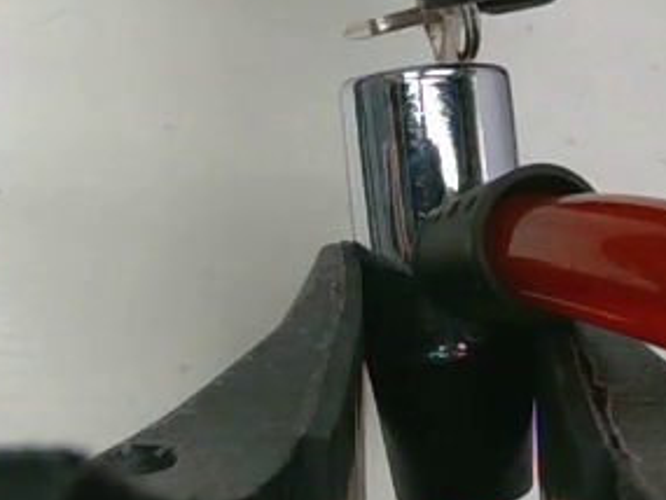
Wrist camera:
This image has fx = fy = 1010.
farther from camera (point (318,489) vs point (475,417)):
Point (475,417).
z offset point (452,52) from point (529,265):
4 cm.
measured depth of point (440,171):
13 cm.
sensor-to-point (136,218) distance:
27 cm.
